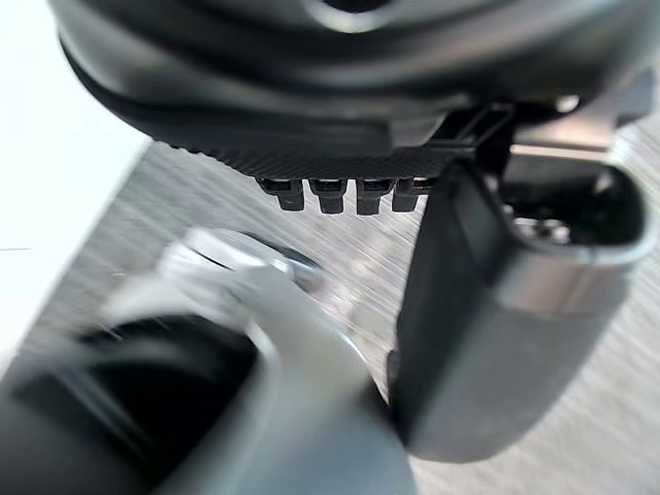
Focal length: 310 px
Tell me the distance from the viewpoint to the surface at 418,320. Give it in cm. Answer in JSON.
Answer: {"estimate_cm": 6.5}
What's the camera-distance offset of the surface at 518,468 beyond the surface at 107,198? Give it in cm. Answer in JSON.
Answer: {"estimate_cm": 15.1}
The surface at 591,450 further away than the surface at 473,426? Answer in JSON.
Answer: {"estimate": true}
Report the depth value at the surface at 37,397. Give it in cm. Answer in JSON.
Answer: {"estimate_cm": 8.0}
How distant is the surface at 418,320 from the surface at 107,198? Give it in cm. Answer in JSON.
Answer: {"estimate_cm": 65.8}
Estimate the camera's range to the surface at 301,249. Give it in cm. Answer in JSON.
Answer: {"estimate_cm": 59.0}
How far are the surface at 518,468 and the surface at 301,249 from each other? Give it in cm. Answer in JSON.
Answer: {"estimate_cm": 68.9}
